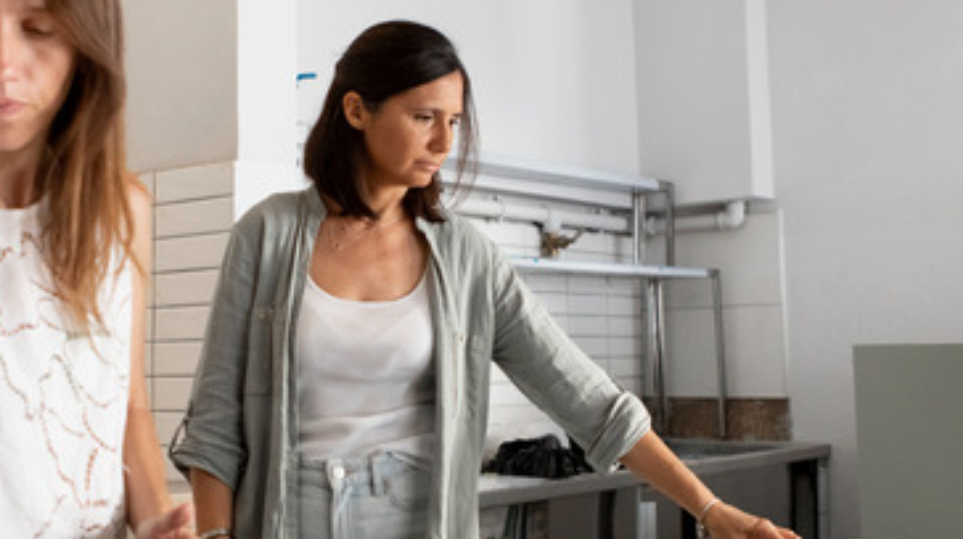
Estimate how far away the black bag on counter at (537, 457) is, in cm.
297.5
